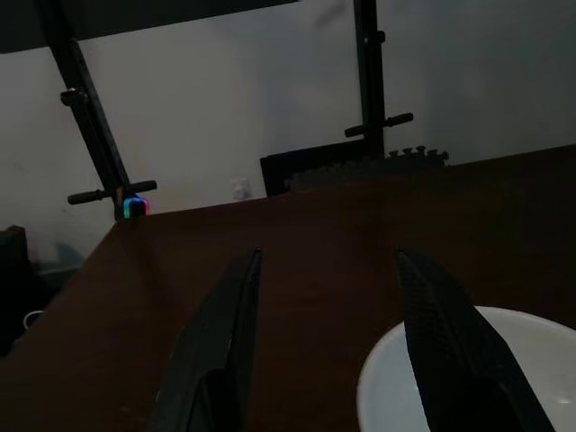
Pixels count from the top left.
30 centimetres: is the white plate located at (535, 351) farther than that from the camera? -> nope
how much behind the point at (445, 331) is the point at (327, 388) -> around 16 centimetres
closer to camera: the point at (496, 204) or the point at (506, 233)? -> the point at (506, 233)
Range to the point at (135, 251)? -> around 47 centimetres
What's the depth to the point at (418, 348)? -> around 9 centimetres
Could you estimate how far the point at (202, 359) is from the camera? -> around 7 centimetres
